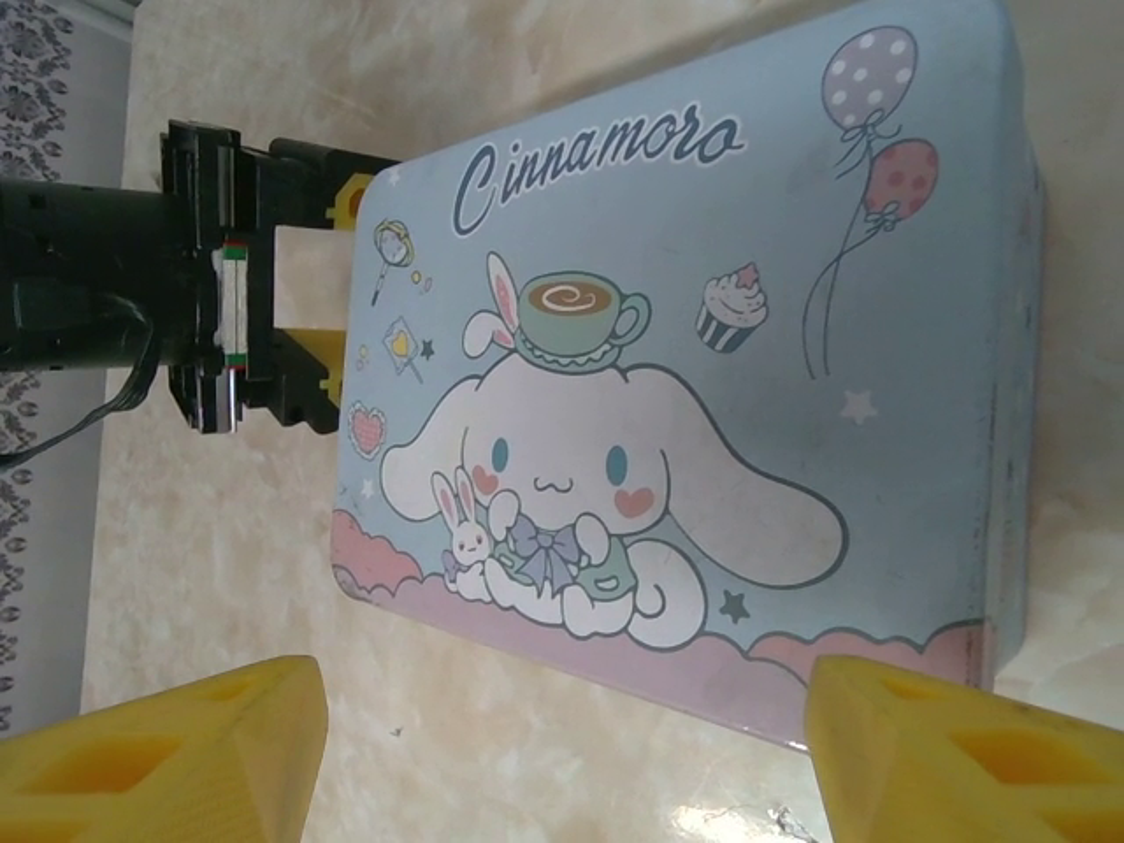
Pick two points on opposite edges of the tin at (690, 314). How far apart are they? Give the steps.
Real size ≈ 12.7 cm
Edges: (672, 704), (702, 58)
Apparent size = √((702 - 672)² + (704 - 58)²) = 647 px
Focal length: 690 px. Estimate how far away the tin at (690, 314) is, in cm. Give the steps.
Depth = focal length · real size / apparent size = 690 · 12.7 / 647 = 13.5 cm
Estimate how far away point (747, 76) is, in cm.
13.0
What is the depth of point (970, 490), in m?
0.10
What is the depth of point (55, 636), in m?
0.61
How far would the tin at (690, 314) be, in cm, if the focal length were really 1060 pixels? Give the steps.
Depth = focal length · real size / apparent size = 1060 · 12.7 / 647 = 20.8 cm
